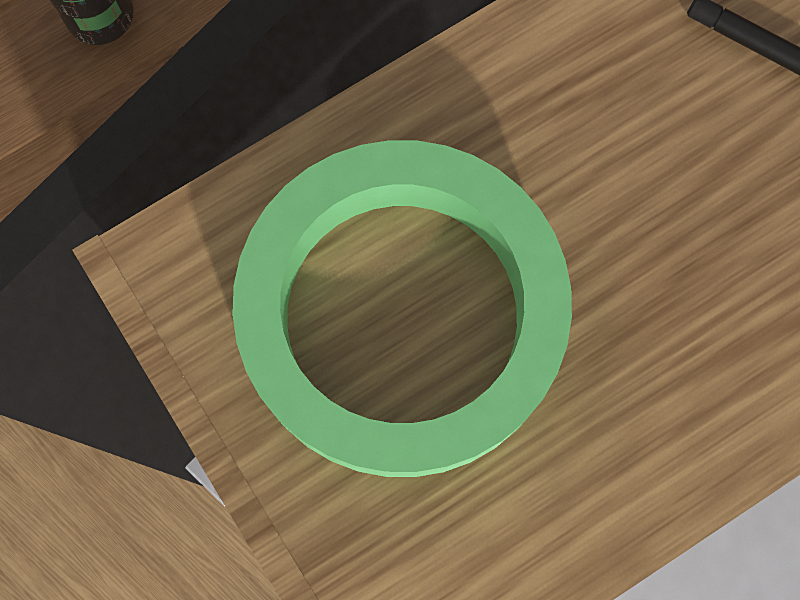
Operator: Would you say point (670, 276) or point (641, 593) is farther from the camera?
A. point (670, 276)
B. point (641, 593)
Robot: B.
Operator: What's the spatial distance between point (407, 195) and point (451, 108)?
A. 8.7 cm
B. 0.8 cm
C. 4.0 cm
D. 1.8 cm
Robot: C.
Operator: Now determine: point (27, 433) or point (525, 404), which is farther from the camera?
A. point (525, 404)
B. point (27, 433)
Robot: B.
Operator: From the camera, how far is point (423, 378)?
A. 39.1 cm
B. 154.3 cm
C. 77.7 cm
D. 19.7 cm
Robot: A.
Operator: Looking at this photo, what's the depth of point (407, 195)?
A. 65.6 cm
B. 39.1 cm
Robot: B.
